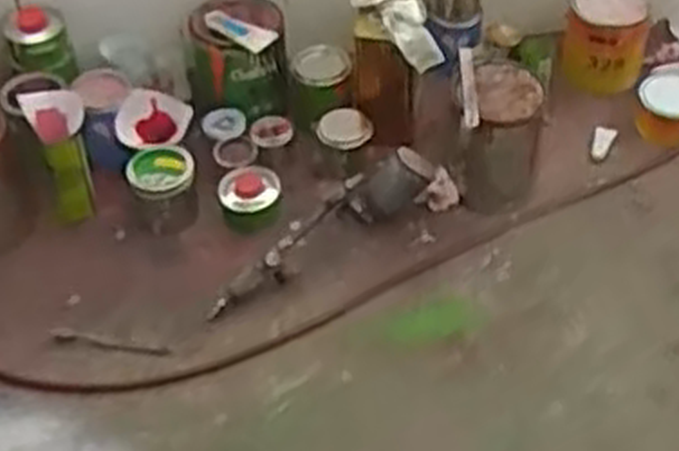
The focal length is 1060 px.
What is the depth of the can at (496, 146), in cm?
180.7
